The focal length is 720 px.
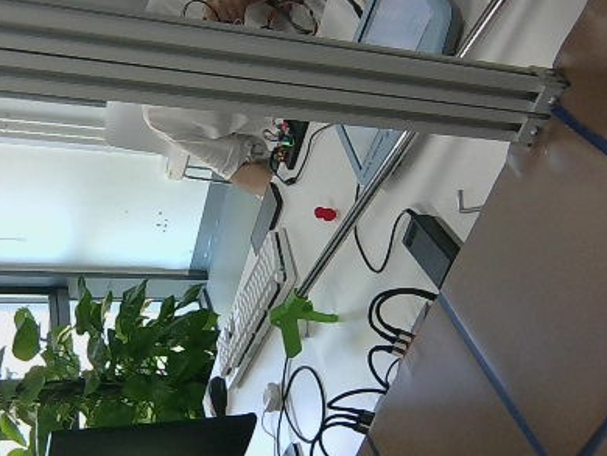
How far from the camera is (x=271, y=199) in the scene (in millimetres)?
1470

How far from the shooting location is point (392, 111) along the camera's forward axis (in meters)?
0.598

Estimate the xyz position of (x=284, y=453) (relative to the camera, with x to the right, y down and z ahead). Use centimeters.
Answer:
(-3.6, 41.8, 134.0)

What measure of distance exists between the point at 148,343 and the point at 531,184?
2.628 meters

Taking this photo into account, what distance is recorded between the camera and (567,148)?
64.0 centimetres

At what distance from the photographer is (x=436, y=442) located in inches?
31.37

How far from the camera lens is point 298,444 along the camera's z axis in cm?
129.6

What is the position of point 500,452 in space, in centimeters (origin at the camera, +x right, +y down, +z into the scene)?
(18.5, 21.2, 70.2)

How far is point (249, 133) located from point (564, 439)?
4.296ft

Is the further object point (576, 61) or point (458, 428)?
point (458, 428)

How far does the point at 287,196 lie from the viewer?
1.405m

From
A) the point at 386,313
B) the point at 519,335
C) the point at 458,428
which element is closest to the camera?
the point at 519,335

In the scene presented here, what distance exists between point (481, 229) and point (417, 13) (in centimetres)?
34.5

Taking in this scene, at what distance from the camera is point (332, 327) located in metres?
1.201

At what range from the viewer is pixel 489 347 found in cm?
72.2

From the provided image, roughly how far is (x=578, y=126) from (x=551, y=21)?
0.196 metres

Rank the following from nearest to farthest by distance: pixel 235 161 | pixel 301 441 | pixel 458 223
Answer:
pixel 458 223 < pixel 301 441 < pixel 235 161

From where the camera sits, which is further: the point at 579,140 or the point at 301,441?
the point at 301,441

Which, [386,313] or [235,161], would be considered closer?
[386,313]

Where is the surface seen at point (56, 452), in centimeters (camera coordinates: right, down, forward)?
(-34.8, 31.7, 99.7)

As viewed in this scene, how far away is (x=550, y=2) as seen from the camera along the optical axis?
77.3cm

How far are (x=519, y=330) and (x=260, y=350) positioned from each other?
88.3 cm

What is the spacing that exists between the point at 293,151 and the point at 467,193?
53.6cm
